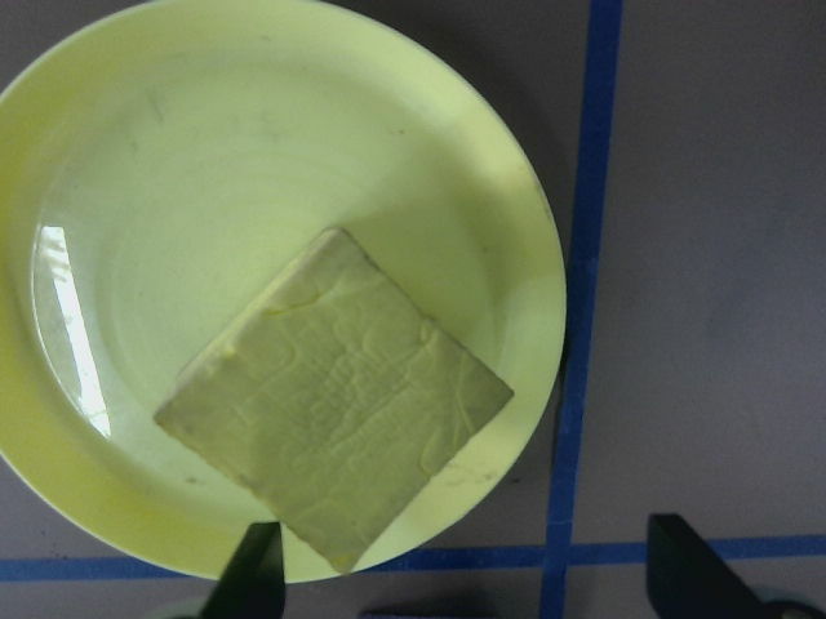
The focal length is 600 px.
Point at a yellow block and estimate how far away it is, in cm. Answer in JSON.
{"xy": [333, 393], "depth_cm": 15.3}
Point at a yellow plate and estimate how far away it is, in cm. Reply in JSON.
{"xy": [116, 168], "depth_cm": 18.0}
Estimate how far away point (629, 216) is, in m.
0.198
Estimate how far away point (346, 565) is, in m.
0.157
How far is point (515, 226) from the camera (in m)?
0.186
